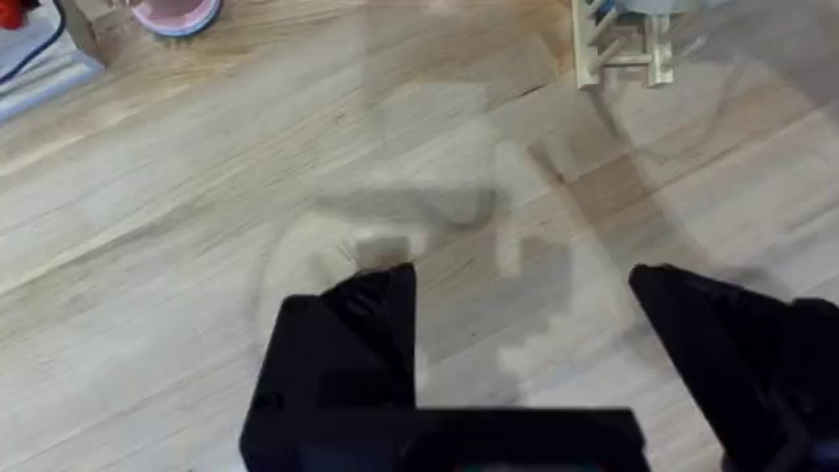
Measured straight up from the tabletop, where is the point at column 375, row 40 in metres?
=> 0.000 metres
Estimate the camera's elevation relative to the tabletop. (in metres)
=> 0.431 metres
